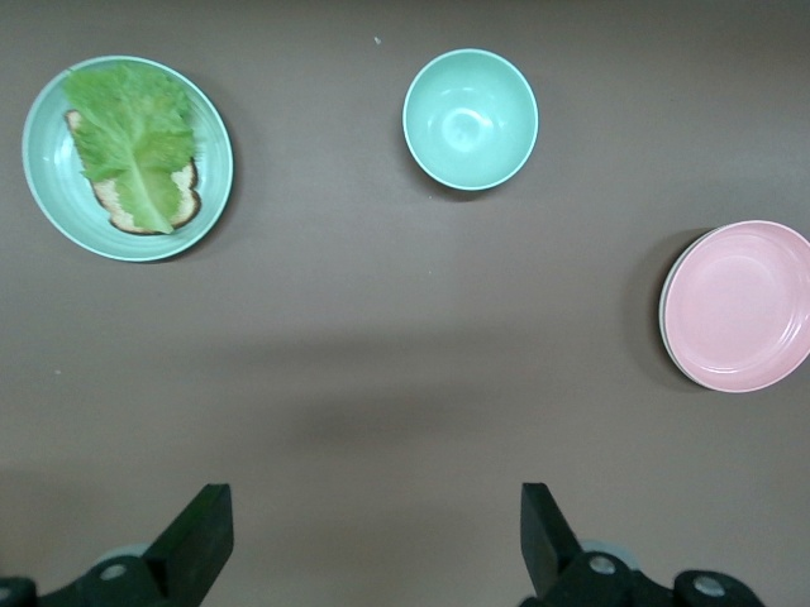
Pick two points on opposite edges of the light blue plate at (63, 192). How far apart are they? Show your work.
True span ≈ 20.2 cm
Opposite edges: (23, 158), (232, 158)
Apparent span = 232 - 23 = 209 px
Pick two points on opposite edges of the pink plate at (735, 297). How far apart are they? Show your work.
True span ≈ 19.5 cm
Opposite edges: (734, 224), (734, 391)
Apparent span = 391 - 224 = 167 px
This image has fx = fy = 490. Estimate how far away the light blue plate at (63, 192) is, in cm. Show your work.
Distance from the camera = focal length × true span / apparent span = 490 × 20.2 / 209 = 47.4 cm
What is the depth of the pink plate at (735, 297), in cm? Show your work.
Distance from the camera = focal length × true span / apparent span = 490 × 19.5 / 167 = 57.2 cm
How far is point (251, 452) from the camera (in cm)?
55.6
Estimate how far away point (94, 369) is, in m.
0.533
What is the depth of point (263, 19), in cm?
50.4
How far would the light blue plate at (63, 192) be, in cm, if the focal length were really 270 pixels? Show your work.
Distance from the camera = focal length × true span / apparent span = 270 × 20.2 / 209 = 26.1 cm
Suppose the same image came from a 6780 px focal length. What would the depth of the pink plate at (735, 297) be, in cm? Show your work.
Distance from the camera = focal length × true span / apparent span = 6780 × 19.5 / 167 = 791.7 cm
